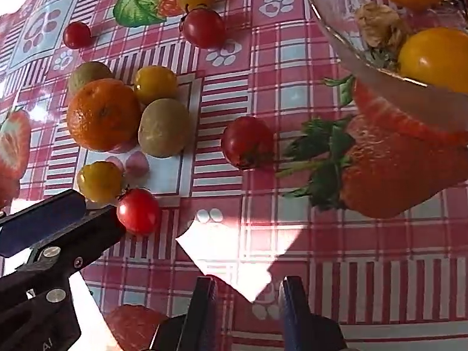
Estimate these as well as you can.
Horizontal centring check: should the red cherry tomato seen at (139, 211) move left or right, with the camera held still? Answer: Right.
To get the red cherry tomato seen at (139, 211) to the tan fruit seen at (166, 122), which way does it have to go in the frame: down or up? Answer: Up.
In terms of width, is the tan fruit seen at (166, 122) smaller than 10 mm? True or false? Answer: False.
